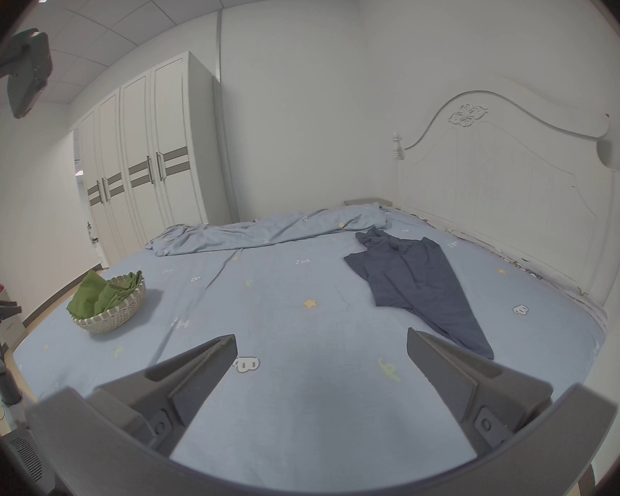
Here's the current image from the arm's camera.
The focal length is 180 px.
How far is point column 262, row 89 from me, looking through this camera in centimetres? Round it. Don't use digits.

One hundred forty-two centimetres.

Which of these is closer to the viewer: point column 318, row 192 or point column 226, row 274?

Point column 226, row 274.

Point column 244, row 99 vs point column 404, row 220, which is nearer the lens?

Point column 404, row 220.

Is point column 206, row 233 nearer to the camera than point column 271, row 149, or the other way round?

Point column 206, row 233.

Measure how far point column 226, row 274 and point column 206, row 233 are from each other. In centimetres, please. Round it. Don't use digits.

Fifty-two centimetres.

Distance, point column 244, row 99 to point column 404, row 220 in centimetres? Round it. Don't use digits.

One hundred eighty-three centimetres.

